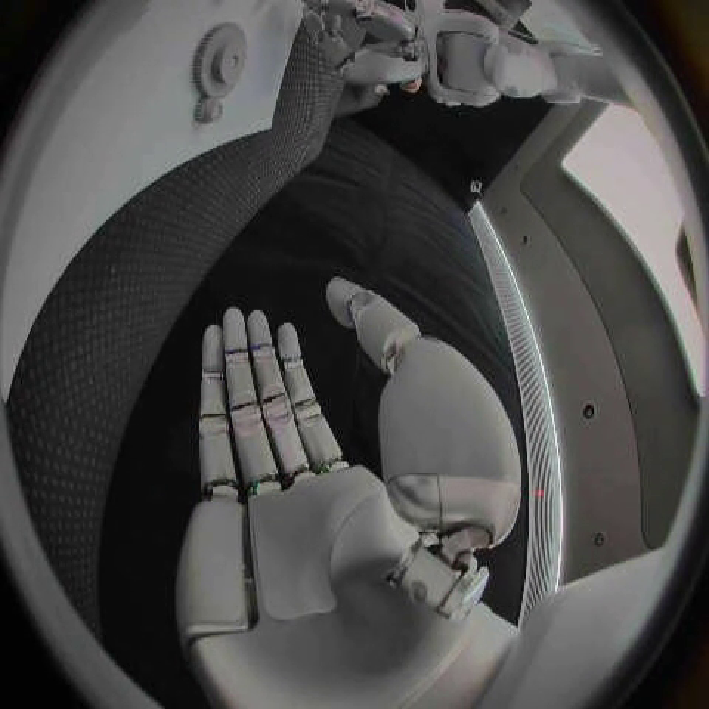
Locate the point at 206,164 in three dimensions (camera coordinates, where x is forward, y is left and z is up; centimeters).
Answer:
(14.9, 15.9, 16.8)

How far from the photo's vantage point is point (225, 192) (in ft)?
0.697

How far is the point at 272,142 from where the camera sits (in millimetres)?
258

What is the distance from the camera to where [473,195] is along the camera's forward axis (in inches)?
77.62

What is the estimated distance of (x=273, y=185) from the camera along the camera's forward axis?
1.189ft

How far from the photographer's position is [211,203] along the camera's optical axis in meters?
0.195

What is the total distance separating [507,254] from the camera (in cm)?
155.4

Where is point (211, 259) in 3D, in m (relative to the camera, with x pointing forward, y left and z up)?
(0.257, 0.215, 0.119)

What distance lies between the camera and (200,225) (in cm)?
19.2

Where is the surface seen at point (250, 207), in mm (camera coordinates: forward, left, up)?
(308, 184, 218)

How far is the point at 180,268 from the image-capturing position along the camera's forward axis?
0.187 m

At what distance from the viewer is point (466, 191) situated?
1.970 m
